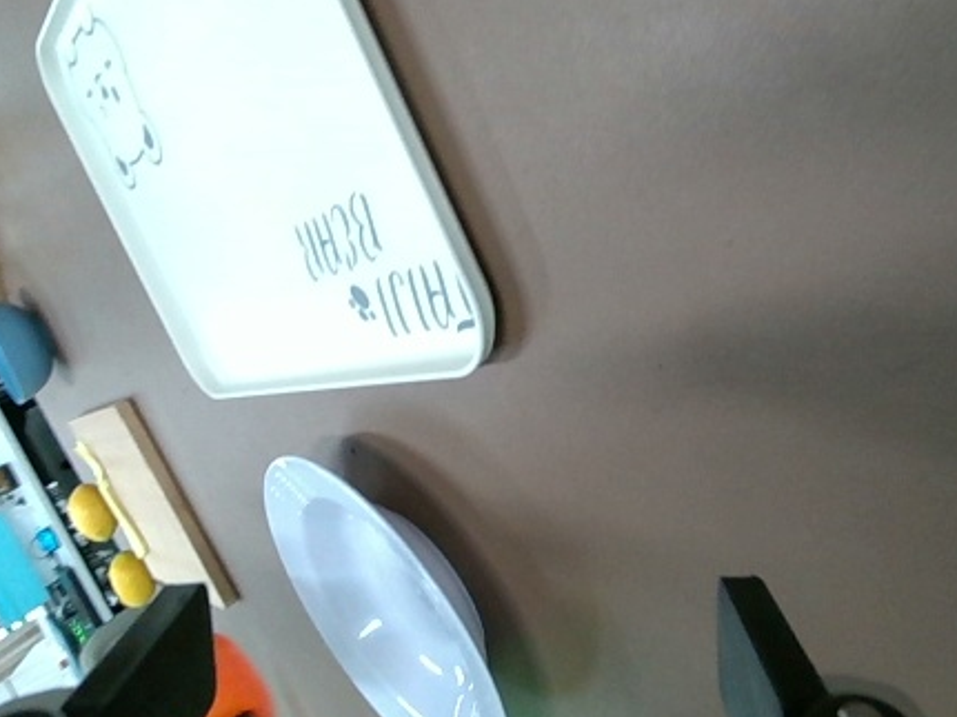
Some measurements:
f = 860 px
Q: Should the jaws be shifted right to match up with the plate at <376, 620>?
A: Nope
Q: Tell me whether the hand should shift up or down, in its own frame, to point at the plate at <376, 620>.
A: The gripper should go down.
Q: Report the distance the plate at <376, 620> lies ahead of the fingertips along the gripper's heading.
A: 37.4 cm from the fingertips.
